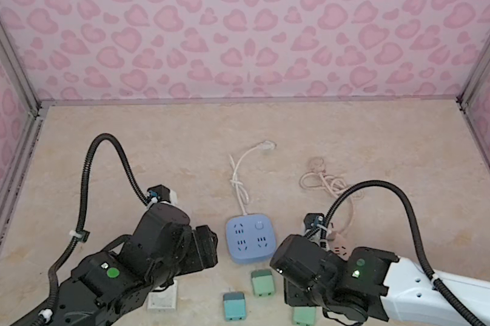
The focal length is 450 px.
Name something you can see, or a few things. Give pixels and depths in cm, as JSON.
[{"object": "teal plug adapter", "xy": [235, 305], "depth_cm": 86.2}, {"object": "white power strip cable", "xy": [266, 145], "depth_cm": 111.2}]
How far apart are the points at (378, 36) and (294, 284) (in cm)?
71.9
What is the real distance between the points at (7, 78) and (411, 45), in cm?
102.5
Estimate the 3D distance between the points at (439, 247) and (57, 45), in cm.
99.9
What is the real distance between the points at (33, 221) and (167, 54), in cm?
51.1
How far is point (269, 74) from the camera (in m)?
1.207
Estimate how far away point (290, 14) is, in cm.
107.1
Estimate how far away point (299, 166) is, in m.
1.095
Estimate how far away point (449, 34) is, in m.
1.112
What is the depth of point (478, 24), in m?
1.088
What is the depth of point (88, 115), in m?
1.216
